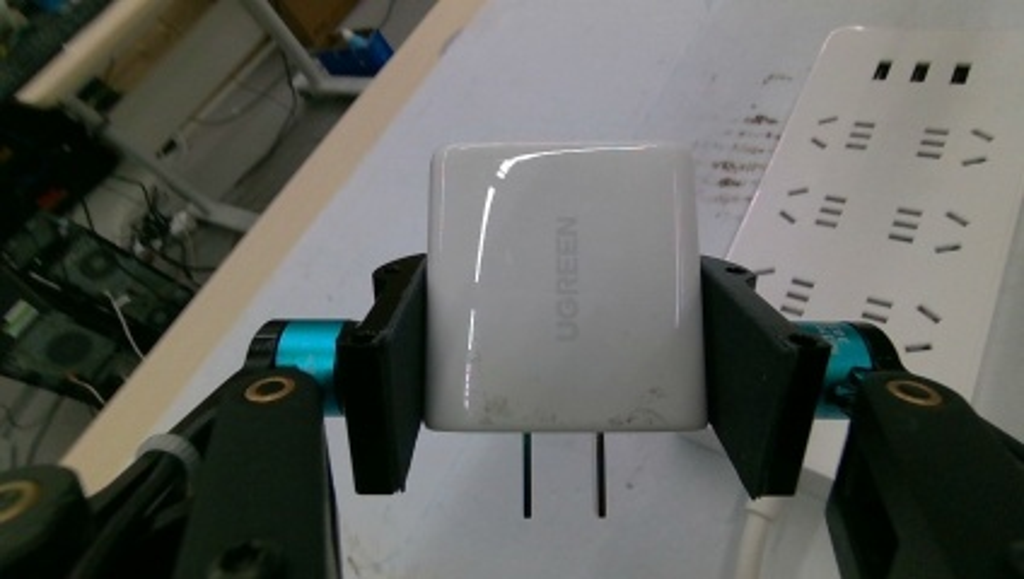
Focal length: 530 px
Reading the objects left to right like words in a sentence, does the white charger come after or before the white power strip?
before

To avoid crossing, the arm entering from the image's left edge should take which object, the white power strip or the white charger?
the white charger

